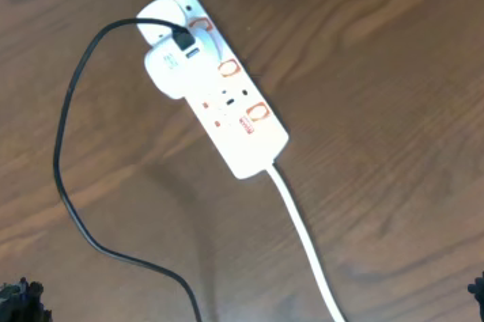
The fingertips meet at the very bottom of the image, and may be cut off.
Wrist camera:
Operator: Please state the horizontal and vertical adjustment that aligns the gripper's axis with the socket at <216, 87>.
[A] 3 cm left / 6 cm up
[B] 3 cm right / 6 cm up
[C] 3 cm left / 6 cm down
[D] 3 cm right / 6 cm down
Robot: C
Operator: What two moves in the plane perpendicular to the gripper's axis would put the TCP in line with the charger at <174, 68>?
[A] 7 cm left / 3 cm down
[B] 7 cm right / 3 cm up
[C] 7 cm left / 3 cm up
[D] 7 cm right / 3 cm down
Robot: A
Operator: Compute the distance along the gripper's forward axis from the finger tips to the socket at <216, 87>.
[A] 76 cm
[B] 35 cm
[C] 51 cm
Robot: B
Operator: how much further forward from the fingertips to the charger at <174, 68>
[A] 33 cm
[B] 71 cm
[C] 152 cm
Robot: A
